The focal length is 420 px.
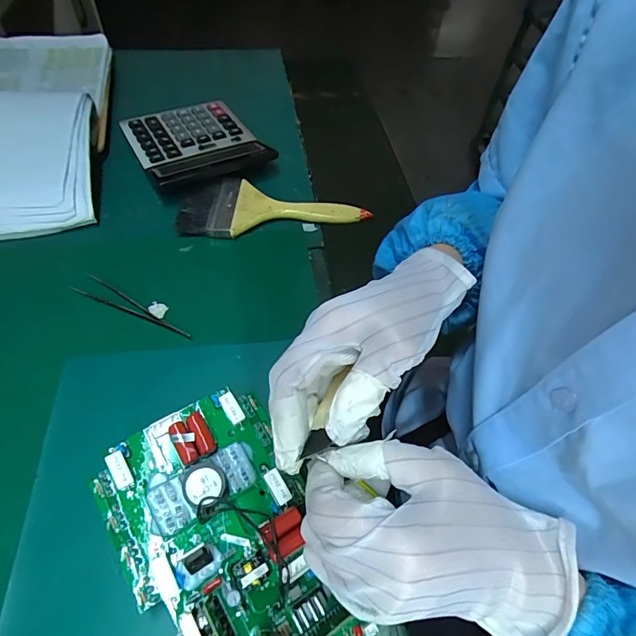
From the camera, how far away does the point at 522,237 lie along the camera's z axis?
0.236 meters

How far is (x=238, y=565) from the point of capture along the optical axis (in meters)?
0.256

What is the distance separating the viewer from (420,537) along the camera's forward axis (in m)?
0.183

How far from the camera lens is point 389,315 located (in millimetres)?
225

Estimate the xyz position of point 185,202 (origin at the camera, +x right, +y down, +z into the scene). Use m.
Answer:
(-0.147, -0.129, 0.462)

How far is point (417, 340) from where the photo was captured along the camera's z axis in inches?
8.69

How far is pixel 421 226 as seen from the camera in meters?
0.314

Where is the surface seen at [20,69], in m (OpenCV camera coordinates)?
(-0.445, -0.372, 0.622)

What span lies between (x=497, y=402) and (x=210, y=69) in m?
0.723

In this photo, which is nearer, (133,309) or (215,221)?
(133,309)

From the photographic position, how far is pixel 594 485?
0.617 feet

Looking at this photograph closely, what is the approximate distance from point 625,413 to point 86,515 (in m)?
0.333

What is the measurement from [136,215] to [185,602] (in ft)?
1.258

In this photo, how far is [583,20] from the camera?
8.72 inches

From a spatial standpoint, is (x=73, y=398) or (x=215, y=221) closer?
(x=73, y=398)

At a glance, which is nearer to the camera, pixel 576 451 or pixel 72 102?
pixel 576 451

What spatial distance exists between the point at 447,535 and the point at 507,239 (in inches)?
6.42

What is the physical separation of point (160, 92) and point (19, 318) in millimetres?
519

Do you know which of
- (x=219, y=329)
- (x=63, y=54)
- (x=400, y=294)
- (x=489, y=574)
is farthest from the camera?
(x=63, y=54)

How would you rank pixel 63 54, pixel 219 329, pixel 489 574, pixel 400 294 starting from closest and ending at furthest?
pixel 489 574 → pixel 400 294 → pixel 219 329 → pixel 63 54

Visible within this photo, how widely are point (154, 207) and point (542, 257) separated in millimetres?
420

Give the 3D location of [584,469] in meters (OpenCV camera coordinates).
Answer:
(0.123, 0.070, 0.192)

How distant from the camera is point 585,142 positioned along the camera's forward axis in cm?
21.1
